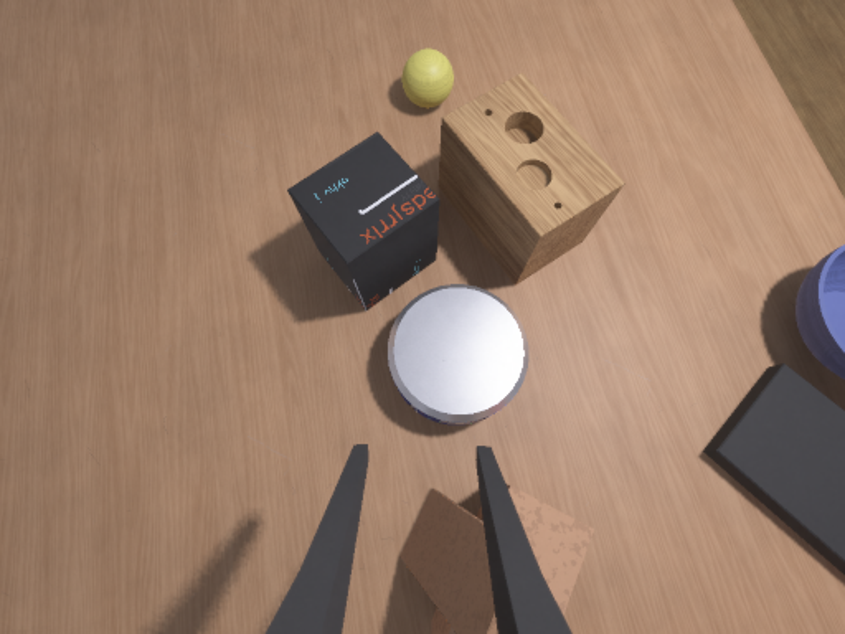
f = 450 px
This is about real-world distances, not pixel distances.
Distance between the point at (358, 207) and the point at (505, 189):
3.3 inches
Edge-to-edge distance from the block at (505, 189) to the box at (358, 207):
1.4 inches
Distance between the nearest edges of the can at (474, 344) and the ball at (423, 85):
6.1 inches
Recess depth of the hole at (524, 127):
0.6 inches
